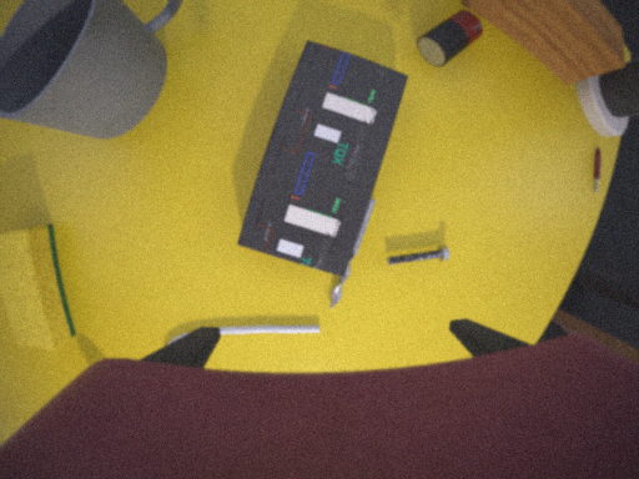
Tell me how far into the scene the sponge at (34, 287) sits, measured from the camera. No need to be exact.
The sponge at (34, 287) is at a depth of 0.15 metres.
Tell me how far into the scene the spot at pixel (159, 26) sits, measured from the camera. No need to be exact.
The spot at pixel (159, 26) is at a depth of 0.14 metres.
Tell me how far into the scene the box at (322, 159) sits, measured from the camera. No need to be exact.
The box at (322, 159) is at a depth of 0.16 metres.
Tell me how far into the scene the spot at pixel (371, 293) sits, measured from the camera. No need to be exact.
The spot at pixel (371, 293) is at a depth of 0.20 metres.
Tell me how far into the scene the battery at (449, 38) sits, measured from the camera. No need to be exact.
The battery at (449, 38) is at a depth of 0.15 metres.
Tell me how far into the scene the block at (559, 34) sits, measured from the camera. No need to be exact.
The block at (559, 34) is at a depth of 0.14 metres.
